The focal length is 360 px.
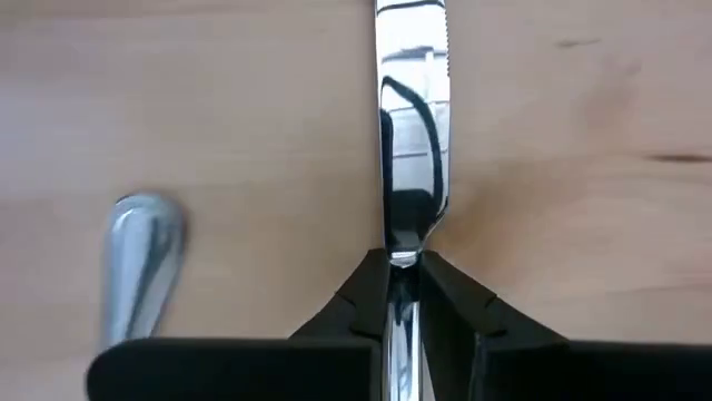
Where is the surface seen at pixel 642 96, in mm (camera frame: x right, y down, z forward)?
(90, -34, 113)

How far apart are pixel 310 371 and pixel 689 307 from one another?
149 millimetres

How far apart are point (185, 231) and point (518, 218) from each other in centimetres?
10.1

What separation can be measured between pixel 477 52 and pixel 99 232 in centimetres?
12.0

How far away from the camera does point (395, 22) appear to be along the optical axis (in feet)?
0.331

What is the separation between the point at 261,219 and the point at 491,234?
0.231 feet

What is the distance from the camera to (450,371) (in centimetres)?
7.0

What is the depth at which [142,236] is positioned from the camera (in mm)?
100

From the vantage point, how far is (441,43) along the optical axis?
104mm

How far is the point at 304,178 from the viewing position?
10.5cm

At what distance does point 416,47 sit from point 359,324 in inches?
3.11

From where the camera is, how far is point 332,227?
0.353 ft

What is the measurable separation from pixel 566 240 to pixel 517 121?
1.64 inches

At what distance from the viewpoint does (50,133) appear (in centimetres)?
9.7

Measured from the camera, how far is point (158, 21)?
0.097m

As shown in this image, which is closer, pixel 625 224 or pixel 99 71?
pixel 99 71

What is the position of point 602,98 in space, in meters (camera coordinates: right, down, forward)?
(0.076, -0.033, 0.111)

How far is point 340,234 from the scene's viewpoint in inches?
4.25

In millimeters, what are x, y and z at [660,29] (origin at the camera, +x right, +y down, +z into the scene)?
(94, -54, 111)
